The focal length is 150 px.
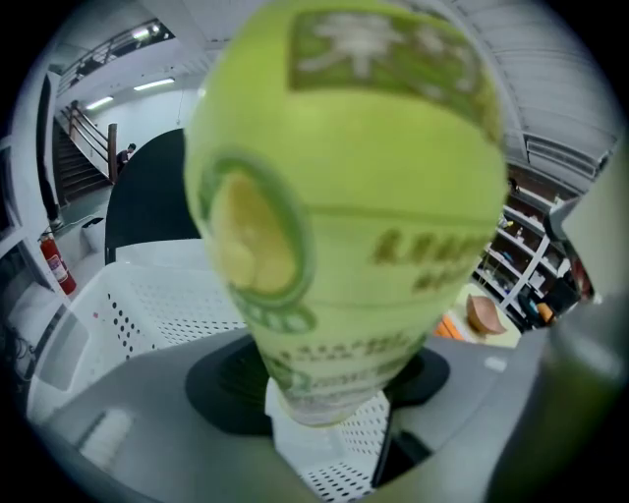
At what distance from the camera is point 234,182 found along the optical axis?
0.203ft

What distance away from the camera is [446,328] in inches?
11.54

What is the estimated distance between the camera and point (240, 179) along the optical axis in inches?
2.41
